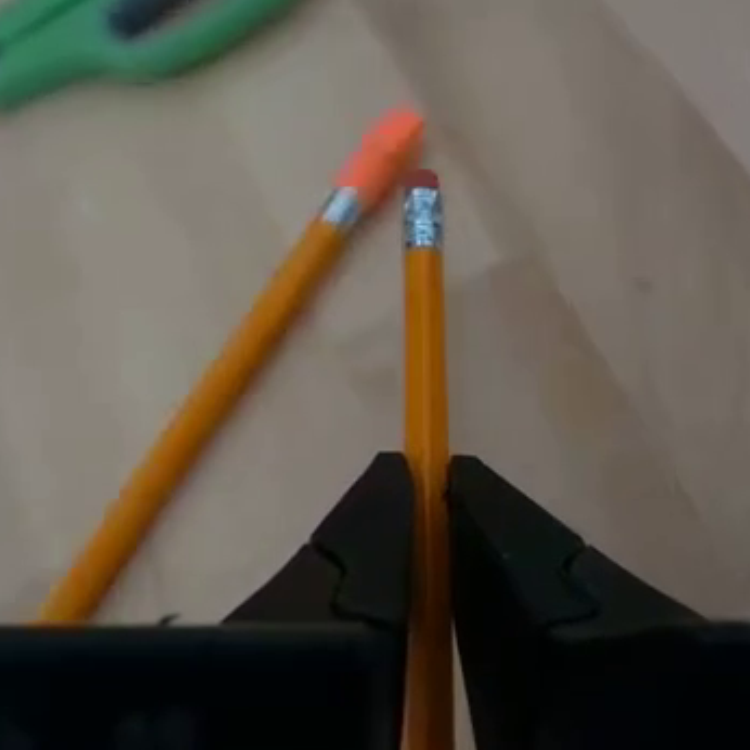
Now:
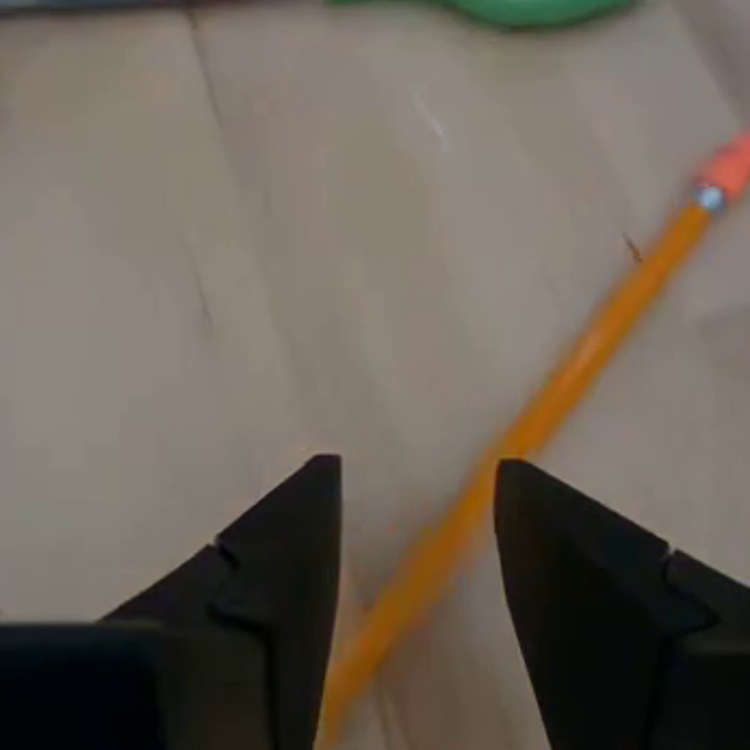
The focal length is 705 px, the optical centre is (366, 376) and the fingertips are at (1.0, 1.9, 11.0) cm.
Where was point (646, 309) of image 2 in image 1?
[282, 336]
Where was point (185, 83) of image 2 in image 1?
out of view
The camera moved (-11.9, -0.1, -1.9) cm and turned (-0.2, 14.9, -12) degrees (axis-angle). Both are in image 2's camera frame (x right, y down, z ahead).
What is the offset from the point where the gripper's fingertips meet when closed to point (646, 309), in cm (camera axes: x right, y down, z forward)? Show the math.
Same point in image 1: (282, 336)
Lens distortion: small
Without the rotation = (282, 336) rotated by (0.2, -14.9, 12) degrees = (98, 293)
Shift in x = 98 − 646 = -548 px
Pixels from centre = 98 − 366 = -268 px
Depth = (focal length × move right − pixels from centre × move ahead) ÷ shift = (705 × (-11.9) − (-268) × (-1.9)) ÷ (-548) = (-8389.5 − 509.2) ÷ (-548) = -8898.7 ÷ (-548) = 16.2 cm
Right of the camera = (x − centre x) × depth ÷ focal length = (646 − 366) × 16.2 ÷ 705 = 6.4 cm
Down from the camera = (y − centre y) × depth ÷ focal length = (309 − 376) × 16.2 ÷ 705 = -1.5 cm
Offset = (right, down, depth) − fingertips = (6.4, -1.5, 16.2) − (1.0, 1.9, 11.0) = (5.4, -3.4, 5.2) cm
If I closed now, would that point be between the fingertips? no
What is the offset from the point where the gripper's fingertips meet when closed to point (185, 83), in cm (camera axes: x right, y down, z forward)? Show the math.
Same point in image 1: out of view, so can't triangulate
Depth by eye ≈ 16.6 cm
Right of the camera = (x − centre x) × depth ÷ focal length = (185 − 366) × 16.6 ÷ 705 = -4.3 cm
Down from the camera = (y − centre y) × depth ÷ focal length = (83 − 376) × 16.6 ÷ 705 = -6.9 cm
Offset = (right, down, depth) − fingertips = (-4.3, -6.9, 16.6) − (1.0, 1.9, 11.0) = (-5.3, -8.8, 5.6) cm
If I closed now, would that point be between the fingertips? no
